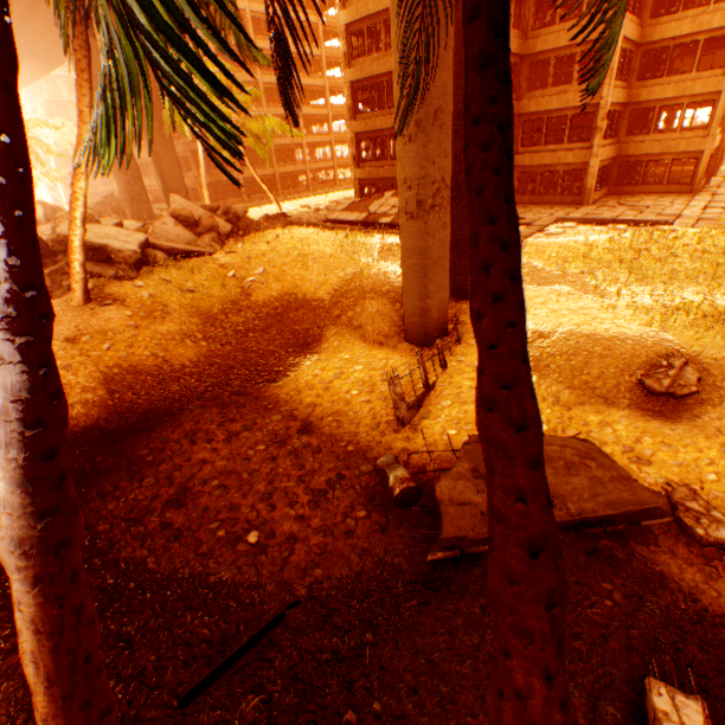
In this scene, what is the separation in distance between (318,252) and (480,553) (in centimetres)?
1504

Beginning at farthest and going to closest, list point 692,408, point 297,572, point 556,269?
point 556,269 > point 692,408 > point 297,572

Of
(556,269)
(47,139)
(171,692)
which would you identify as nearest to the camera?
(171,692)

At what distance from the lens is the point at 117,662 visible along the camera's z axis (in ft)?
15.8

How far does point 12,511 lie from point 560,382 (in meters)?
10.7

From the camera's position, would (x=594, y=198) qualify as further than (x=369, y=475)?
Yes

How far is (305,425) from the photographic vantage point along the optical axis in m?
10.1

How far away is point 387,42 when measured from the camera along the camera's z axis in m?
27.6

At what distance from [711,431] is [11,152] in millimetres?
11747

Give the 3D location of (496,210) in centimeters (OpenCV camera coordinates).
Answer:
(86, -97, 241)

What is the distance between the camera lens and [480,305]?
2.44m

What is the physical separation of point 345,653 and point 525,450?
4.20 m

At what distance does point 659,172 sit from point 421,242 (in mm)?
38751

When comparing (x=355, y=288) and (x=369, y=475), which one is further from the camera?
(x=355, y=288)

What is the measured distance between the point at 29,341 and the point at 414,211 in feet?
34.8

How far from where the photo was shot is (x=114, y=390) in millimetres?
10225

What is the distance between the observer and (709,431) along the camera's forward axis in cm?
829

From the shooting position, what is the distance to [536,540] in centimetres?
211

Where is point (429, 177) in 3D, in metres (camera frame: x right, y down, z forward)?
(1.91, -5.27, 10.75)

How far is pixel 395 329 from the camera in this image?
14788 mm

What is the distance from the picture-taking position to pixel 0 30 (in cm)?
206

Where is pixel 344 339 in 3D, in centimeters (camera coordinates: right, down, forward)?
(-69, -88, 1442)

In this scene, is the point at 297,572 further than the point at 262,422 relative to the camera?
No
